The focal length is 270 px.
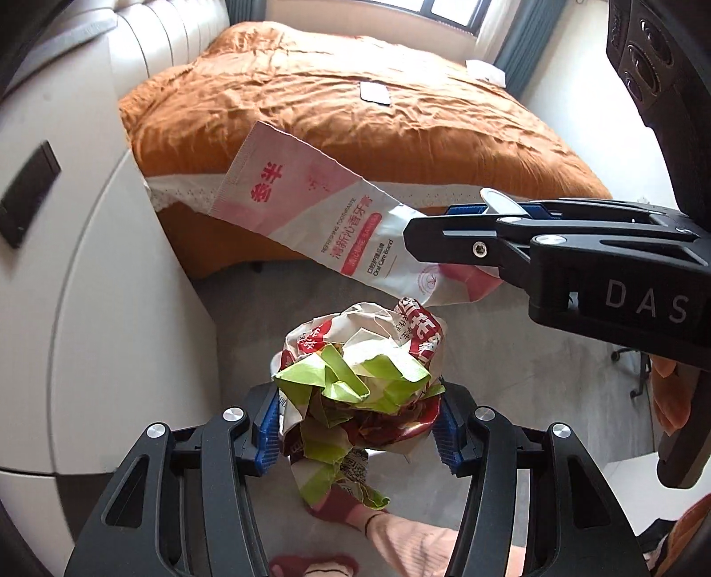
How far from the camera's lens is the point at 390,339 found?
0.281 feet

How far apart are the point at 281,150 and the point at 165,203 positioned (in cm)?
46.5

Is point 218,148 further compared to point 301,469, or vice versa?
point 218,148

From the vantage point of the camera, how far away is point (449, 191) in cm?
60.0

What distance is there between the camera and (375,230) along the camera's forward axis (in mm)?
127

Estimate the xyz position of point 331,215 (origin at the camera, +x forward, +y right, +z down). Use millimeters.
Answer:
(124, -12, -38)

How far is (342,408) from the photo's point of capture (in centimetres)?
7.5

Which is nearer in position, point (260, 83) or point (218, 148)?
point (218, 148)

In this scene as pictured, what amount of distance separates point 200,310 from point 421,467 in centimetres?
70.1

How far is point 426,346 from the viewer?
3.37 inches

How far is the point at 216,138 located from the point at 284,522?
88.4cm

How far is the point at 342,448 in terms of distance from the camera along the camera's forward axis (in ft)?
0.248

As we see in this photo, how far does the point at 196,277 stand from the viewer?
26.35 inches

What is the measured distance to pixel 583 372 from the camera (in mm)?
923

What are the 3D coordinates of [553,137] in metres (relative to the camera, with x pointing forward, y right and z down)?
(0.907, 0.964, -0.776)

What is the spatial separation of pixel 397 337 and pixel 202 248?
2.061 ft

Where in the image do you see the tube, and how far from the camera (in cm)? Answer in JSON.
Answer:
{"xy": [319, 222], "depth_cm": 12.4}

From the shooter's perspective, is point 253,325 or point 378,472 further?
point 253,325
